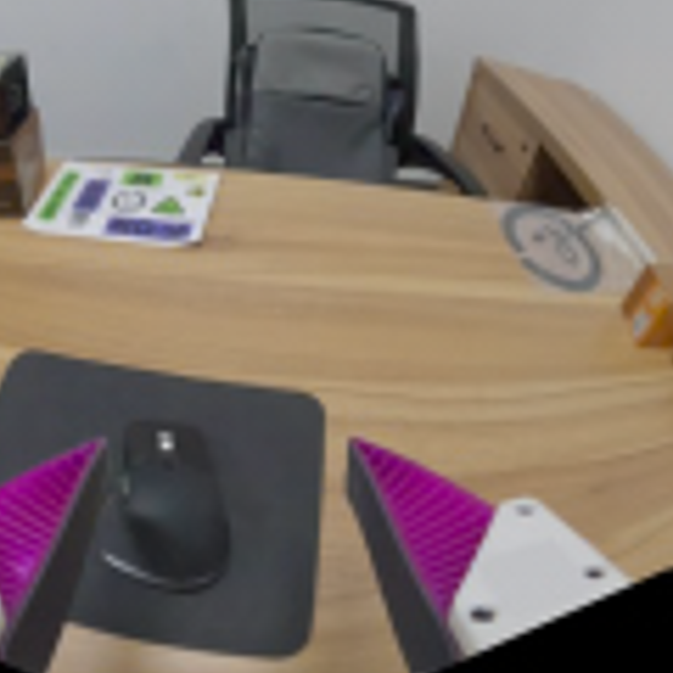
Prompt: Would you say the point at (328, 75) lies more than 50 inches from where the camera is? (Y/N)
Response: N

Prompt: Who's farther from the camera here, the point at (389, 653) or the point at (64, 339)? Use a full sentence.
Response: Out of the point at (389, 653) and the point at (64, 339), the one further from the camera is the point at (64, 339).

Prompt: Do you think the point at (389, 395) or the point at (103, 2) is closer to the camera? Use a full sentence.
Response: For the point at (389, 395) versus the point at (103, 2), closer to the camera is the point at (389, 395).

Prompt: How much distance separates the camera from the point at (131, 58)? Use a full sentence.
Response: The distance from the camera to the point at (131, 58) is 54.3 inches.

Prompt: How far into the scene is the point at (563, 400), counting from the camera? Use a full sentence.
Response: The camera is separated from the point at (563, 400) by 17.5 inches.

